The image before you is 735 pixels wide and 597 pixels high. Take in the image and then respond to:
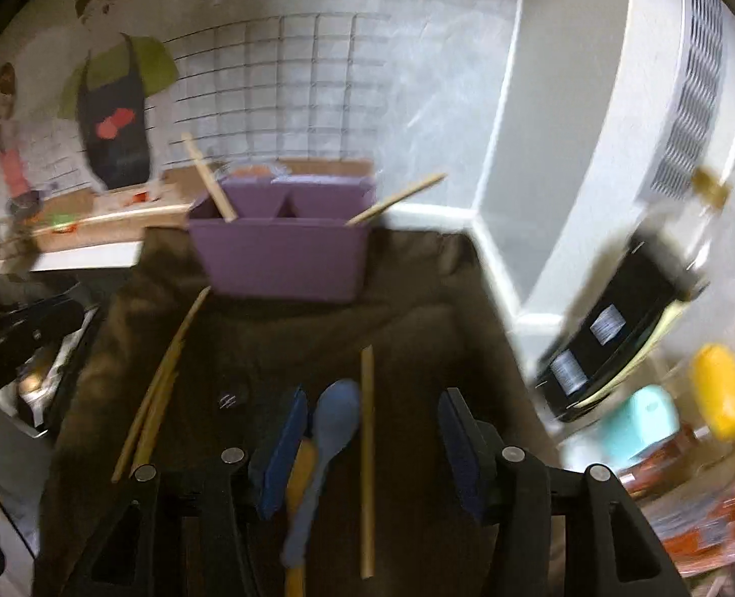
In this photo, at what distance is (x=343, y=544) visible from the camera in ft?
0.560

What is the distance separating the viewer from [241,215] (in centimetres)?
33.5

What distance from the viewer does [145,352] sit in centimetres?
26.5

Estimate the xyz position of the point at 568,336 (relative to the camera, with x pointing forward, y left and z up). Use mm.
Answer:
(276, -210, -37)

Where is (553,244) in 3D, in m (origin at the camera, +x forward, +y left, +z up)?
(0.227, -0.157, 0.047)

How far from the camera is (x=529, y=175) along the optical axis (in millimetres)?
263

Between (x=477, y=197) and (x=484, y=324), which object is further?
(x=477, y=197)

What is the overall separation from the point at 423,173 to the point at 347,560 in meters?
0.420

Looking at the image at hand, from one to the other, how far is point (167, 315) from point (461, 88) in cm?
42.9

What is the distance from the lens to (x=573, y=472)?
0.063m

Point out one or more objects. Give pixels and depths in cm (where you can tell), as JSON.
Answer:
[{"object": "yellow utensil", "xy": [294, 592]}, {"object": "blue spoon", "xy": [324, 450], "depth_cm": 22.3}, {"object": "lone chopstick", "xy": [366, 455], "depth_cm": 22.5}]

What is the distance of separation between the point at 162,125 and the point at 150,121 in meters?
0.023

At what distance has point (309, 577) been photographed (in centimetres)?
14.9

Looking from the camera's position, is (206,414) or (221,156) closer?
(206,414)

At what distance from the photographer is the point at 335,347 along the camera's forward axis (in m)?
0.296

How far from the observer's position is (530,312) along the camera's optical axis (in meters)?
0.277

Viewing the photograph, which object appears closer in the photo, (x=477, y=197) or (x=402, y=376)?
(x=402, y=376)
